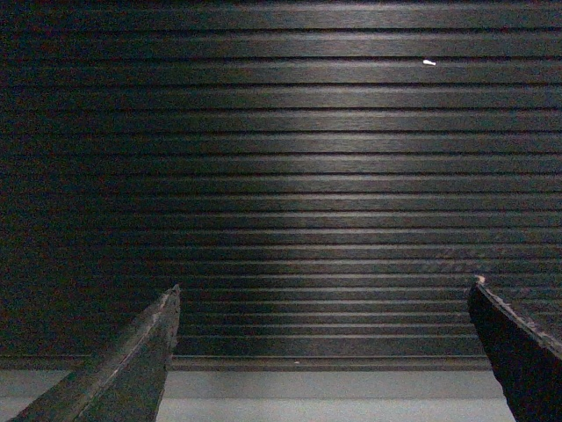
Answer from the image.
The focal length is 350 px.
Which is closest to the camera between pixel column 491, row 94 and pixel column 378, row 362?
pixel column 491, row 94
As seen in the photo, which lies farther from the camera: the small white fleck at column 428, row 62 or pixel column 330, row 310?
pixel column 330, row 310
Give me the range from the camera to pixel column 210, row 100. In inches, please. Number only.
13.0
